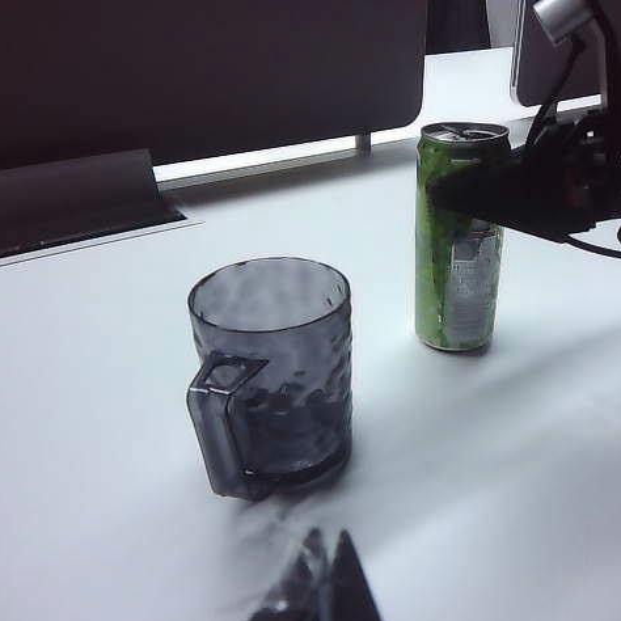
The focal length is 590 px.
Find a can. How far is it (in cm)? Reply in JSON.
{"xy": [456, 245], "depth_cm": 36.0}
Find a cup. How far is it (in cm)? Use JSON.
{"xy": [270, 405], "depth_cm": 26.5}
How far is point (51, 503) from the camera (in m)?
0.293
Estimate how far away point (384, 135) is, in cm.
89.7
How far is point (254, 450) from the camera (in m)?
0.279
